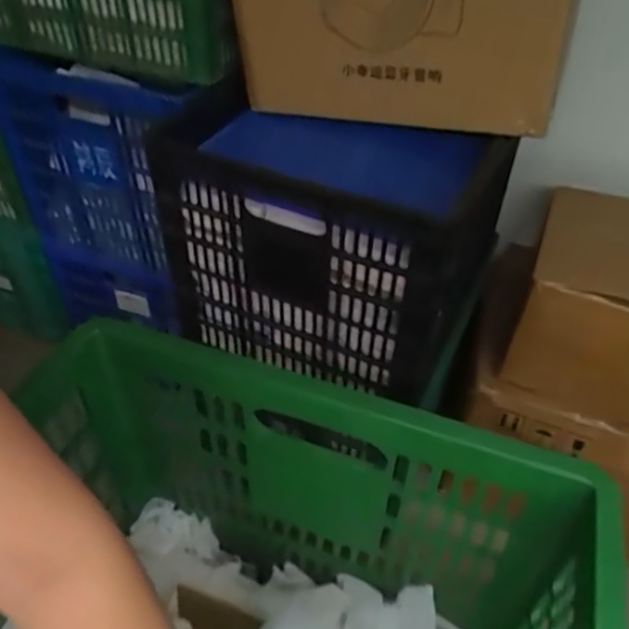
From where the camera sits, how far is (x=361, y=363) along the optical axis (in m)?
0.89

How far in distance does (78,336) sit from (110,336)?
0.04 meters

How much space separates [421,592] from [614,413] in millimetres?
538

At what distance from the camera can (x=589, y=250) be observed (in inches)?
45.32

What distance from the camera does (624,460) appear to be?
1003 millimetres

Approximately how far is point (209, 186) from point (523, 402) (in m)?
0.66

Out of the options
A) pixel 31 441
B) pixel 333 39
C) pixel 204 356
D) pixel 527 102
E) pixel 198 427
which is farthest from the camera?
pixel 333 39

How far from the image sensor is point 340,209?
734 mm

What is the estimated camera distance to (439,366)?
1080 millimetres

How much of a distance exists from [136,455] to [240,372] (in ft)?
0.78

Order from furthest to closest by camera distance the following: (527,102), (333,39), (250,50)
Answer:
1. (250,50)
2. (333,39)
3. (527,102)

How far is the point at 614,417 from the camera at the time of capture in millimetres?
960

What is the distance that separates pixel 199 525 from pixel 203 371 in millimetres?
273

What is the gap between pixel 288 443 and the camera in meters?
0.54

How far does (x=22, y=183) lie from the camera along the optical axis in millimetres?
1196

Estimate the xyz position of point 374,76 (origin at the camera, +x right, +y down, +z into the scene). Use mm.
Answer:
(88, -349, 852)

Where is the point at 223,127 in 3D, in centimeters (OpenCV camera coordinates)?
(-15.2, -31.1, 96.7)

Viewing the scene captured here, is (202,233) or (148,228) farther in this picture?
(148,228)

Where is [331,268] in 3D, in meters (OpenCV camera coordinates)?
(0.024, -0.063, 0.798)

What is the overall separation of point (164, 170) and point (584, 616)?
2.372 ft

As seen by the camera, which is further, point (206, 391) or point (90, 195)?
point (90, 195)

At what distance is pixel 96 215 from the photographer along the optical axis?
1.17 metres

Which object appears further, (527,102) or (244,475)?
(527,102)
